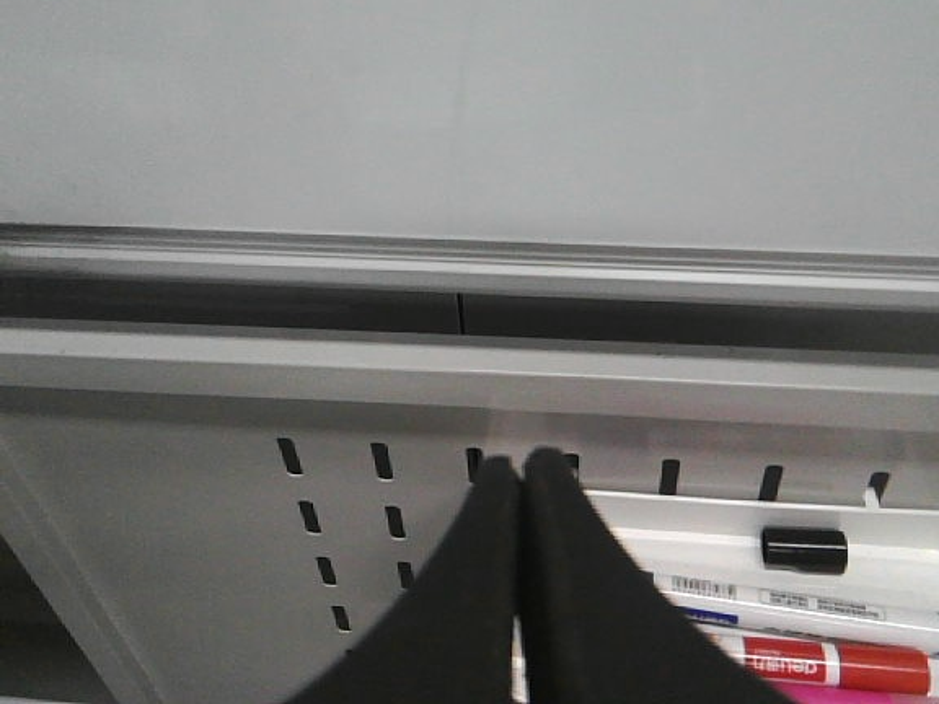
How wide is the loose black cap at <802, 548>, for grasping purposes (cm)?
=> Approximately 1.8 cm.
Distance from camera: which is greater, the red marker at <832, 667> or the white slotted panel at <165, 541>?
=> The white slotted panel.
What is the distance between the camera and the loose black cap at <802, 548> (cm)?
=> Approximately 31.9 cm.
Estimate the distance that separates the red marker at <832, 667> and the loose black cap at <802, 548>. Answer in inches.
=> Approximately 1.8 in.
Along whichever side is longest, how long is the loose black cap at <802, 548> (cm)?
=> Approximately 3.2 cm.
